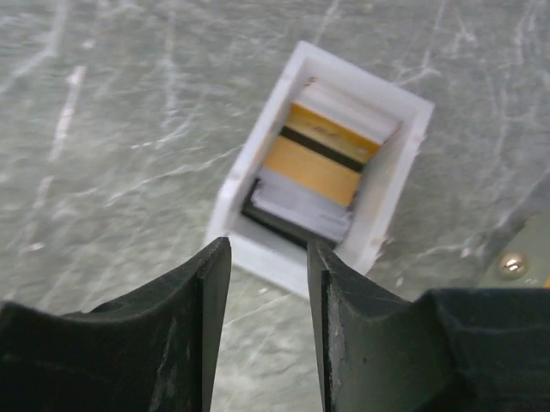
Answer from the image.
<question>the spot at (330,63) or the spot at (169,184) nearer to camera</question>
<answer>the spot at (330,63)</answer>
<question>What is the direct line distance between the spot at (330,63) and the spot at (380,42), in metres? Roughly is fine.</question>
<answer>0.13m</answer>
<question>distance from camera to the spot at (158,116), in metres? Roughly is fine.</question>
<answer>0.32m</answer>
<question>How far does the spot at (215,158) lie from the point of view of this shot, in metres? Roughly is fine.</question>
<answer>0.32m</answer>
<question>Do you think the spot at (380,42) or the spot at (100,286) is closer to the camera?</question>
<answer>the spot at (100,286)</answer>
